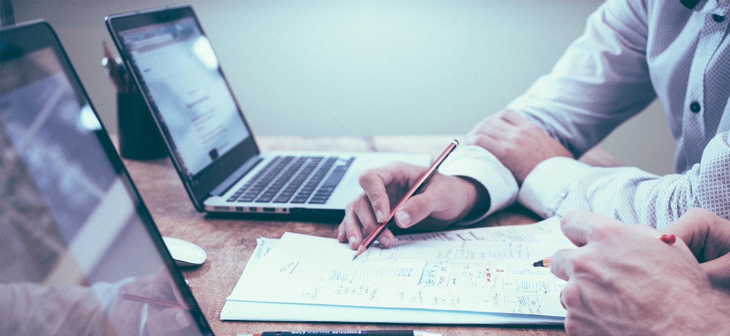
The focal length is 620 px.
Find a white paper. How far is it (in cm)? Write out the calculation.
Location: (412, 273)
Edge pixels: (240, 282), (558, 279)
Span in the image = sqrt((558 - 240)**2 + (282 - 279)**2) = 318 px
True span ~ 28.1 cm
Depth = focal length * true span / span in the image = 620 * 28.1 / 318 = 54.8 cm
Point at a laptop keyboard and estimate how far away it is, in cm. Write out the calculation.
Location: (292, 180)
Edge pixels: (228, 199), (350, 165)
Span in the image = sqrt((350 - 228)**2 + (199 - 165)**2) = 127 px
True span ~ 15.6 cm
Depth = focal length * true span / span in the image = 620 * 15.6 / 127 = 76.2 cm
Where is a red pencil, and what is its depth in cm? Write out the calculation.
Location: (405, 199)
Edge pixels: (353, 258), (456, 142)
Span in the image = sqrt((456 - 353)**2 + (258 - 142)**2) = 155 px
True span ~ 15.9 cm
Depth = focal length * true span / span in the image = 620 * 15.9 / 155 = 63.6 cm
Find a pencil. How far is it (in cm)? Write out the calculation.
Location: (660, 237)
Edge pixels: (532, 265), (675, 236)
Span in the image = sqrt((675 - 532)**2 + (265 - 236)**2) = 146 px
True span ~ 11.0 cm
Depth = focal length * true span / span in the image = 620 * 11.0 / 146 = 46.7 cm
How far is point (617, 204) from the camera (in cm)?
65.1
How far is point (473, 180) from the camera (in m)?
0.71
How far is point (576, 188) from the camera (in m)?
0.69
